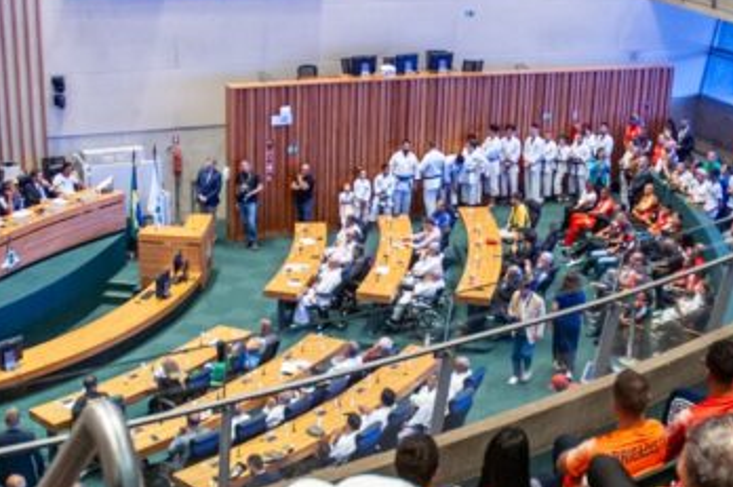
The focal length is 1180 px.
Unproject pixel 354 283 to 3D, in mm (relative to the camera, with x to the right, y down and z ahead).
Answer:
(-128, 475, 13852)

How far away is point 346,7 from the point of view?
19.1 m

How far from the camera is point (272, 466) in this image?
5646 millimetres

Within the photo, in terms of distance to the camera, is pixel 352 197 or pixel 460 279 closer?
pixel 460 279

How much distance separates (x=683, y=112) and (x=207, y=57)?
10049 mm

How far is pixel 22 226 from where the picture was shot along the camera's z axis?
14009 mm

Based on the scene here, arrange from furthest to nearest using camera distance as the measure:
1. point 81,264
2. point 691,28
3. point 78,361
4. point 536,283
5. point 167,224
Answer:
point 691,28
point 167,224
point 81,264
point 78,361
point 536,283

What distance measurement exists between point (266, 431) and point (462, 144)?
586 inches

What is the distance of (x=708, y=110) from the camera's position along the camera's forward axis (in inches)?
916

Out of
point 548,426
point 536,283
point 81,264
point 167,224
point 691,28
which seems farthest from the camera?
point 691,28

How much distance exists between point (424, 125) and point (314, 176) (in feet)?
7.24

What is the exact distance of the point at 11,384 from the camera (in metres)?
9.58

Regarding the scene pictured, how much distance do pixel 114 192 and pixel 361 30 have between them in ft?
18.1

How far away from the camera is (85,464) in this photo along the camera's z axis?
1.20 meters

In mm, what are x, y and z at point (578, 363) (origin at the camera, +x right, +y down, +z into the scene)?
(1137, 644, 6225)

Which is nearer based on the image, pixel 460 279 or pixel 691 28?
pixel 460 279

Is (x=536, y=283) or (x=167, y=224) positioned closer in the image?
(x=536, y=283)

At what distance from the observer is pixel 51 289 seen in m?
13.7

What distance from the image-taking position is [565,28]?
21.2 meters

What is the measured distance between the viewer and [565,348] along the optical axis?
20.3ft

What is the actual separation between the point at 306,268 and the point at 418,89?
18.3ft

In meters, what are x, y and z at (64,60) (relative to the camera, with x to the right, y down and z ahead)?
(-4.25, -2.57, 17.14)

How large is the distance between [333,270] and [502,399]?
321 inches
